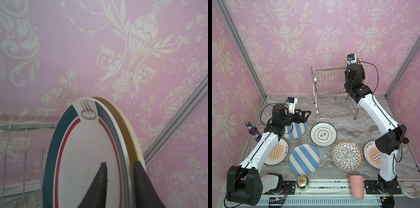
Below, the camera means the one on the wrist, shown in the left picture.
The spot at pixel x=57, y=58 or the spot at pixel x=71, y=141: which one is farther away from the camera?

spot at pixel x=57, y=58

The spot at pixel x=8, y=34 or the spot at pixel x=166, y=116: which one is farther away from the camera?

spot at pixel x=166, y=116

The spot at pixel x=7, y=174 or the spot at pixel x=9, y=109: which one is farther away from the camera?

spot at pixel x=7, y=174

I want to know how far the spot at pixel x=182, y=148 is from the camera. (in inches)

18.1

